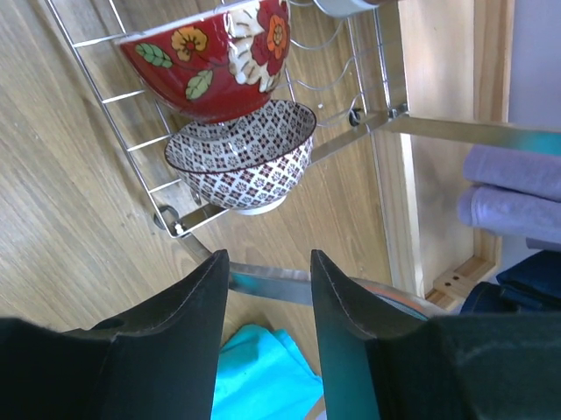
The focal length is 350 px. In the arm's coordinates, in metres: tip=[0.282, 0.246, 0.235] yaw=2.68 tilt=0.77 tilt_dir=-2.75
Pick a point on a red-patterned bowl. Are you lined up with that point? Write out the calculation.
Red-patterned bowl: pixel (213, 65)
Spot straight below the gripper: (152, 172)
Gap right in the image ≈ 0.011 m
Gap up in the image ≈ 0.084 m
Image right, in the arm's axes = (cos(yaw), sin(yaw)) = (cos(2.68), sin(2.68)) = (-0.895, 0.445)
Image up, in the arm's axes = (-sin(yaw), cos(yaw)) = (-0.445, -0.895)
Move = gap right × image right + gap up × image up = 0.011 × (-0.895, 0.445) + 0.084 × (-0.445, -0.895) = (-0.047, -0.070) m
Target = tip + move = (0.282, 0.246) + (-0.047, -0.070) = (0.235, 0.176) m
Length of the move = √((-0.047)² + (-0.070)²) = 0.084 m
Lined up (within 0.02 m)? 0.084 ≥ 0.02, so no
